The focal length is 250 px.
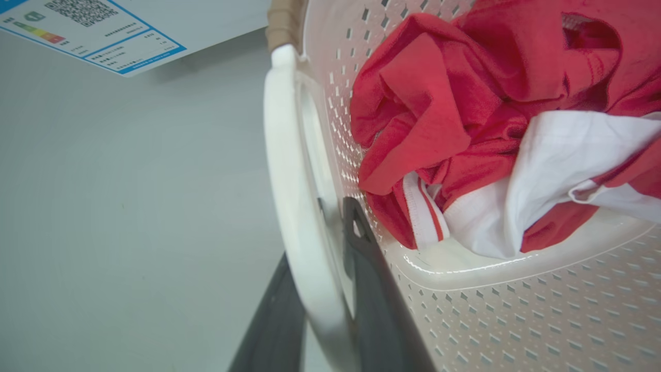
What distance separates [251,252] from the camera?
26.6 cm

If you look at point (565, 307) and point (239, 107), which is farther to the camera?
point (239, 107)

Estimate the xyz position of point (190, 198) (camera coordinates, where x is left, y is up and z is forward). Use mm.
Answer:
(157, -1, 281)

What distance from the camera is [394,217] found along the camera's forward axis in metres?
0.150

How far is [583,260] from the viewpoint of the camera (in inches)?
7.18

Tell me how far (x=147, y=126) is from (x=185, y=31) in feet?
0.471

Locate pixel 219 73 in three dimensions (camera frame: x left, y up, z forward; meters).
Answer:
(0.119, 0.133, 0.267)

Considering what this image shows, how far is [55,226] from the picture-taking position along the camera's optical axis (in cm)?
29.7

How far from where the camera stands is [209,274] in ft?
0.916

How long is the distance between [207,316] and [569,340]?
318 millimetres

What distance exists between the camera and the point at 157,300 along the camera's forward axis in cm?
28.6

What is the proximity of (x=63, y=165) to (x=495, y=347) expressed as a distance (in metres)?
0.474

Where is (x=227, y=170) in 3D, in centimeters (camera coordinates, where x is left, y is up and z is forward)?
(11.1, 3.0, 27.2)

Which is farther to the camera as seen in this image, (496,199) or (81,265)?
(81,265)

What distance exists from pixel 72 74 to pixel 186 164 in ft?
0.611

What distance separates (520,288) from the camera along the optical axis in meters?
0.187

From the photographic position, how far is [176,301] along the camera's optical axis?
28.4 centimetres

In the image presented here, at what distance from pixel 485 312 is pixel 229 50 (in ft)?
1.088

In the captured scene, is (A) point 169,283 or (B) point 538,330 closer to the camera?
(B) point 538,330

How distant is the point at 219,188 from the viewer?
0.276 meters

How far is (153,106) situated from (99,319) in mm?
265
